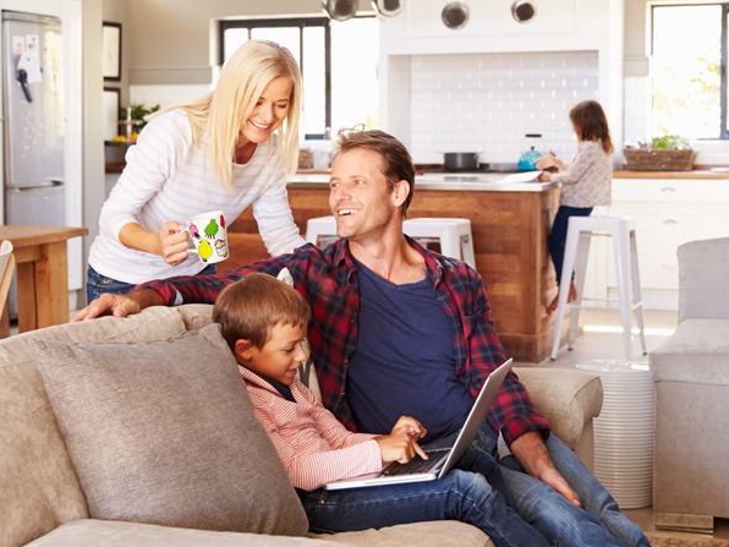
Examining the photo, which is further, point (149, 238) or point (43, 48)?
point (43, 48)

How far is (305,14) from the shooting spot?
9890mm

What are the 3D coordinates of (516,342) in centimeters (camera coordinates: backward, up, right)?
(-674, -34, 77)

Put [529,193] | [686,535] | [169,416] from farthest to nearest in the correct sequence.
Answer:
[529,193] > [686,535] > [169,416]

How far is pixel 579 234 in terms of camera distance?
6.84 m

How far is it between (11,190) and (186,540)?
576 cm

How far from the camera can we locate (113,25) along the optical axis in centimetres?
1016

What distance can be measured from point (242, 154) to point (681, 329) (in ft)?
5.28

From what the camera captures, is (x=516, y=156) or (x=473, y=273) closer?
(x=473, y=273)

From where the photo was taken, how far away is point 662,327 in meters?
7.64

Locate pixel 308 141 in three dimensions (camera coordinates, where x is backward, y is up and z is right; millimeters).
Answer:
(-10051, 1002, -422)

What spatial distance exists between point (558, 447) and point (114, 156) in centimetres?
717

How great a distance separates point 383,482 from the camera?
253 centimetres

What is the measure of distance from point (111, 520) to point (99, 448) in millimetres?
115

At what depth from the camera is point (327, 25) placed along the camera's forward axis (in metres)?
10.0

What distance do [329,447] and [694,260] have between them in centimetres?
211

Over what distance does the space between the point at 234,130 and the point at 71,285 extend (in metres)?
5.38

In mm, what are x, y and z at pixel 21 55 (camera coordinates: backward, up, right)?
(-7463, 1230, -1939)

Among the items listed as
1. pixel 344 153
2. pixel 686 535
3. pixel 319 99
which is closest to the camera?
pixel 344 153

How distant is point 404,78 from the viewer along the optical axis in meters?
9.51

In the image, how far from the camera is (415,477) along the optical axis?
2.52 metres

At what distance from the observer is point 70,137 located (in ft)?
26.8
